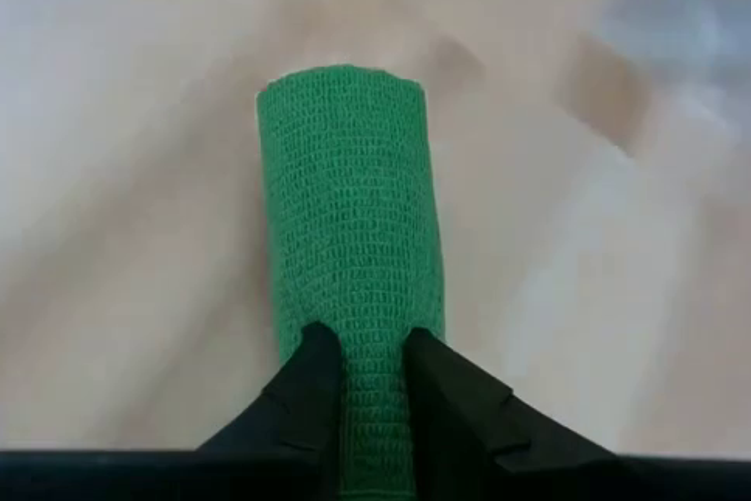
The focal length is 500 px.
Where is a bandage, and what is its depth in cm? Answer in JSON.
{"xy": [349, 245], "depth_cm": 10.8}
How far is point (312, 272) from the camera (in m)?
0.108
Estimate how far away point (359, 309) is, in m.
0.102
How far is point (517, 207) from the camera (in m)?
0.174
